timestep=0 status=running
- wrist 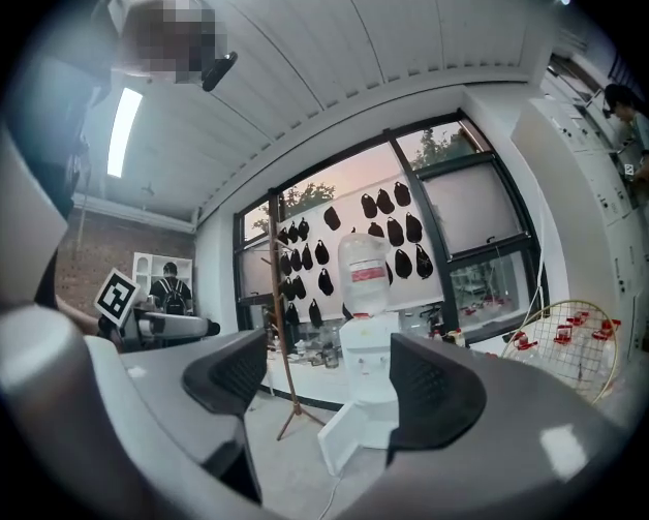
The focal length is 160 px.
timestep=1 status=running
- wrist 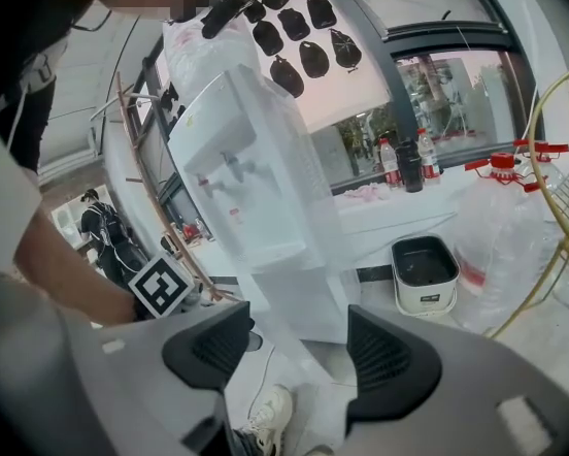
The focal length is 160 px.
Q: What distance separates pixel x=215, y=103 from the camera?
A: ~0.25 m
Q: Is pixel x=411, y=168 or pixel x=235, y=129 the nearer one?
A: pixel x=235, y=129
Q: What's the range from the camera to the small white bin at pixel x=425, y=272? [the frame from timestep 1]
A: ~0.40 m
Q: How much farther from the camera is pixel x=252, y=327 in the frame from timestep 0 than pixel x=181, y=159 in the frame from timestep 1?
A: 1.80 m
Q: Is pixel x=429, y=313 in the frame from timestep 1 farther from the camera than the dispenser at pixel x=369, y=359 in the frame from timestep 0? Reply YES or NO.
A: NO
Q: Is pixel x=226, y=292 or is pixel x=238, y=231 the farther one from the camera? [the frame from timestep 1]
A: pixel x=226, y=292
